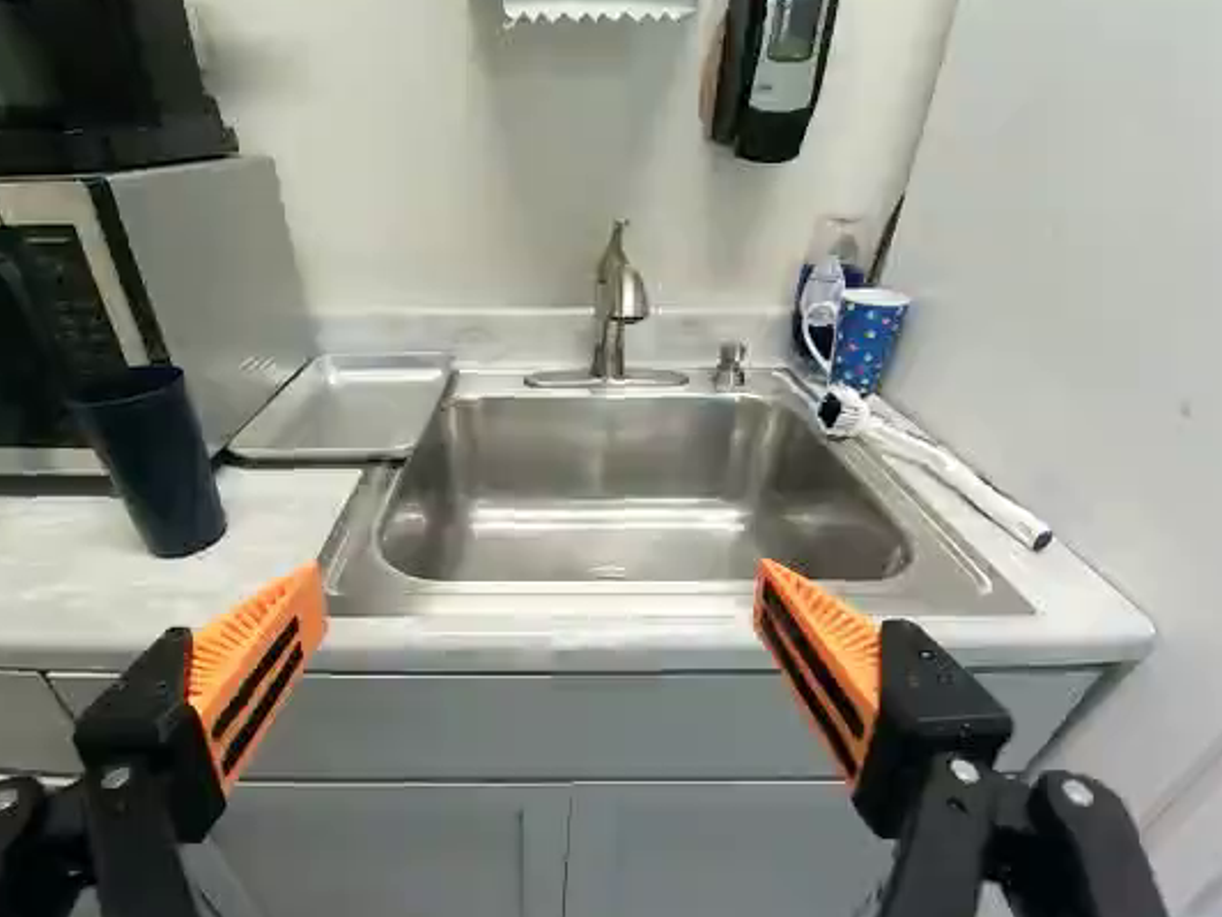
[request] If you measured the dark cup with a tape, what would you get along its longest side?
[a] 5.3 centimeters
[b] 7.9 centimeters
[c] 17.1 centimeters
[d] 11.6 centimeters
[reply] [c]
[request] What depth does the camera see the sink at?
[a] 288.9 centimeters
[b] 125.4 centimeters
[c] 82.6 centimeters
[d] 190.3 centimeters
[reply] [c]
[request] In this image, which is closer: the dark cup or the dotted mug?
[a] the dark cup
[b] the dotted mug
[reply] [a]
[request] Give me the direct distance from the sink to the tray.
[a] 29.1 centimeters
[b] 18.7 centimeters
[c] 45.2 centimeters
[reply] [c]
